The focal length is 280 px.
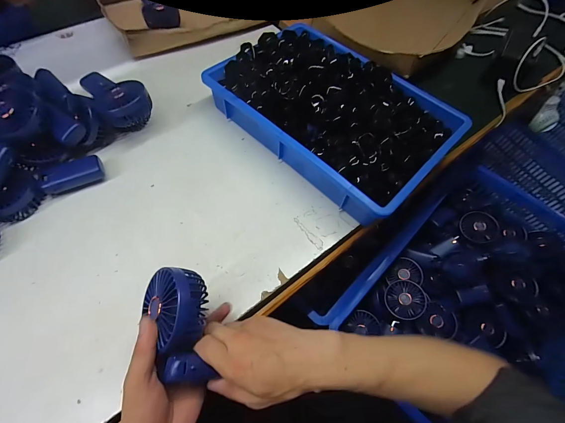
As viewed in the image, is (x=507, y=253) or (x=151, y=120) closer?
(x=151, y=120)

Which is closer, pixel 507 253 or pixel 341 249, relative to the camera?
pixel 341 249

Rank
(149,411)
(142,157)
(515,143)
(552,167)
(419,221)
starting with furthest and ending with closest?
(515,143)
(552,167)
(419,221)
(142,157)
(149,411)

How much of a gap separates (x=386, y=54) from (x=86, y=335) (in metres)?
0.76

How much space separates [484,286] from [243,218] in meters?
0.64

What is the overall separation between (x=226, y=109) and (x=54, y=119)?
0.29 meters

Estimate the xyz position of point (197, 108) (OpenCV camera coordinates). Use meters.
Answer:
(-0.183, -0.222, 0.613)

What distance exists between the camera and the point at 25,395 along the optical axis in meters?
0.35

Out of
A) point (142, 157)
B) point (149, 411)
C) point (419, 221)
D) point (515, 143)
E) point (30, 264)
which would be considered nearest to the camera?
point (149, 411)

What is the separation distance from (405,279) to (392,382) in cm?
44.8

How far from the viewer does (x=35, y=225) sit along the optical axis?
18.05 inches

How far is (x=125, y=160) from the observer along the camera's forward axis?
53.1 cm

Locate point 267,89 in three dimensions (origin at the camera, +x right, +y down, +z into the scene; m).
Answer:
(-0.027, -0.225, 0.520)

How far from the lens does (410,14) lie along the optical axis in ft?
3.00

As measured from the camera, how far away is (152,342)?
10.70 inches

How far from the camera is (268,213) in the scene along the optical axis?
0.49 meters

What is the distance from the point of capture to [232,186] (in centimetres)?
51.4

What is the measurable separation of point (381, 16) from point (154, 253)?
1.02 m

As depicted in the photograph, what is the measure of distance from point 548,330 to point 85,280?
96.4 centimetres

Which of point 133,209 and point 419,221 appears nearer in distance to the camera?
point 133,209

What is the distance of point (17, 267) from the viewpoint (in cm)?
42.0

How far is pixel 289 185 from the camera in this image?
51.9 centimetres

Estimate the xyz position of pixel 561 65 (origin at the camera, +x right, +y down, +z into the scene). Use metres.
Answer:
(0.792, -0.415, 0.805)
